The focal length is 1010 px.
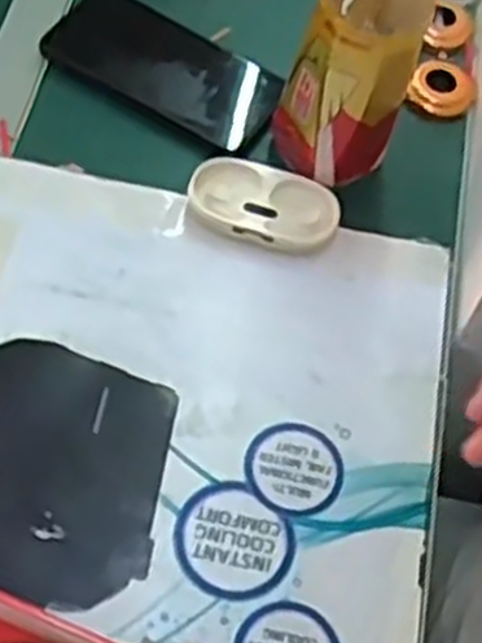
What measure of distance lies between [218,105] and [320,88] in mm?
95

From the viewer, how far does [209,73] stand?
26.06 inches

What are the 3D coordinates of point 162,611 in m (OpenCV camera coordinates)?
(-0.040, 0.146, 0.515)

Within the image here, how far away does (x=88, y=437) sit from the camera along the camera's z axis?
55.6 centimetres

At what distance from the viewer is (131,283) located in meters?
0.598

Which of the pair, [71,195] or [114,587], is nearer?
[114,587]

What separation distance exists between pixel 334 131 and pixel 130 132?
5.58 inches

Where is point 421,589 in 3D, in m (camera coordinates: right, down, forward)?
(0.093, 0.139, 0.538)

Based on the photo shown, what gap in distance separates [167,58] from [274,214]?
0.135 metres

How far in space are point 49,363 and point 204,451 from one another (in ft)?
0.333

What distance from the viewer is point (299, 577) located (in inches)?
20.88

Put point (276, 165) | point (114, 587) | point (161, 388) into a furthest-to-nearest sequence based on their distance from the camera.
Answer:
point (276, 165), point (161, 388), point (114, 587)

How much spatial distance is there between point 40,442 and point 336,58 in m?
0.264

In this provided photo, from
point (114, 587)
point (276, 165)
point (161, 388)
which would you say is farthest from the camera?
point (276, 165)

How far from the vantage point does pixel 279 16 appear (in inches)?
27.42

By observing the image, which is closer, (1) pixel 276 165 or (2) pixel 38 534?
(2) pixel 38 534

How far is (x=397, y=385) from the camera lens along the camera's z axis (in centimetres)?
58.5

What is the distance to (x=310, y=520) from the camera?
0.546m

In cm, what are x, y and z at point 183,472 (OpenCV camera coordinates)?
(-3.2, 8.2, 55.1)

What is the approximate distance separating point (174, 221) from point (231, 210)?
37 millimetres

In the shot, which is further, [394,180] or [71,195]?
[394,180]

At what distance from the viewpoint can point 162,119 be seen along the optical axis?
2.118ft

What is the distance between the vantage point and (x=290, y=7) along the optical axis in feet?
2.299
